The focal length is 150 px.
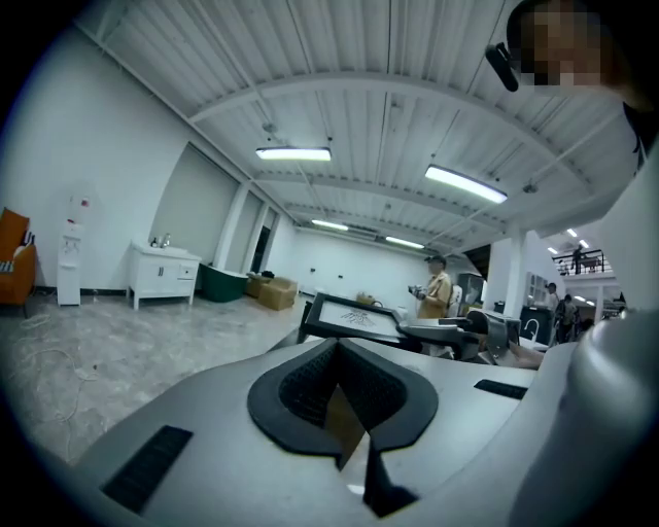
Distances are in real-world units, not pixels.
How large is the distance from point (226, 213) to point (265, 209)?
1315mm

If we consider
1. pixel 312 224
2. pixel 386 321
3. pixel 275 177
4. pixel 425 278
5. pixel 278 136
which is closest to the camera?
pixel 386 321

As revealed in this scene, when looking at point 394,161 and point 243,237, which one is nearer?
point 394,161

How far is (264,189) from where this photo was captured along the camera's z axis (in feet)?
12.149

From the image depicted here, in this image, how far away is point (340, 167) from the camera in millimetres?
2540

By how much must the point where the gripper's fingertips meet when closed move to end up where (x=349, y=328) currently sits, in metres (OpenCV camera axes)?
(0.016, 0.042, 0.104)

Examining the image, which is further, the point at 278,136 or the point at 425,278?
the point at 425,278

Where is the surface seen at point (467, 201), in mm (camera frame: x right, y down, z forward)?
(2494, -1142, 2228)

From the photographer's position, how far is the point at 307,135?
190.4 centimetres

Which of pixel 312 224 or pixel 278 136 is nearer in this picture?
pixel 278 136

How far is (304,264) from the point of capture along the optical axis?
5319 millimetres

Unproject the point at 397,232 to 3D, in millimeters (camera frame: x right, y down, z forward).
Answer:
(1891, -896, 4279)

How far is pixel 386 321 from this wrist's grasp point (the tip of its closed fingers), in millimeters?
181

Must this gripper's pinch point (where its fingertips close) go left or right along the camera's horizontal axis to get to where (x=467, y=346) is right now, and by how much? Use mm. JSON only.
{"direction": "right", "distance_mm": 189}

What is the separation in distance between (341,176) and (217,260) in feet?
10.584

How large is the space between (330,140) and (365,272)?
3831 millimetres

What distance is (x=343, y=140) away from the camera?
6.204 ft

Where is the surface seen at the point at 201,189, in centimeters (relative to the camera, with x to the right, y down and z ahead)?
(-251.0, -139.9, 229.2)

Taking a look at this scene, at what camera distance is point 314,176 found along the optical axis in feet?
9.821

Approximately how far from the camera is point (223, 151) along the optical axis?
2.209 metres

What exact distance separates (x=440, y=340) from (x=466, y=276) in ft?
16.507

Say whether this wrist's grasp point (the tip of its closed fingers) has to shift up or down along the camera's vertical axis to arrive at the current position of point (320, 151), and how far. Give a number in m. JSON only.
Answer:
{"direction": "up", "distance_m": 1.501}

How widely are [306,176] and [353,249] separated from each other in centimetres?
290.1

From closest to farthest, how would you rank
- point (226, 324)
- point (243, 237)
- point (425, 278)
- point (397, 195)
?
point (226, 324), point (397, 195), point (243, 237), point (425, 278)

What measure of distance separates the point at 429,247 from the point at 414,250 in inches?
20.57

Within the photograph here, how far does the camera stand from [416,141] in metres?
1.531

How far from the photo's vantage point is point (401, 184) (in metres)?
2.539
